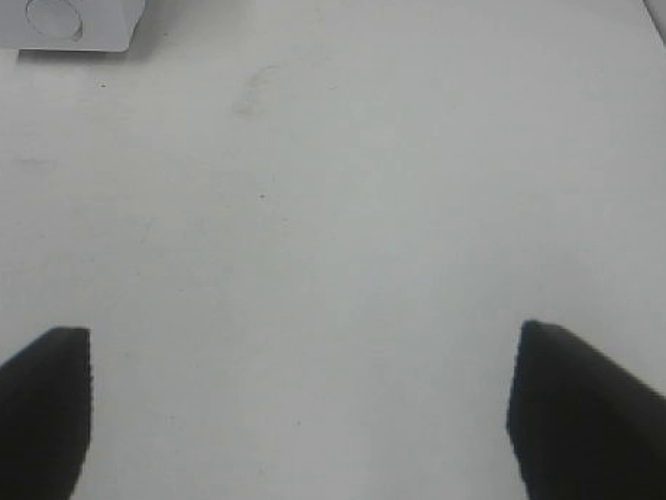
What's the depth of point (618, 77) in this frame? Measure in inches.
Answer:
21
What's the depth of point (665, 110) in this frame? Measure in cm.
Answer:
51
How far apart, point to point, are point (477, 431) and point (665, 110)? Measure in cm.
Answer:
28
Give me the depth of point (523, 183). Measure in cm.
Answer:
47
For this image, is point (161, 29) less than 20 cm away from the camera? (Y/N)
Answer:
N
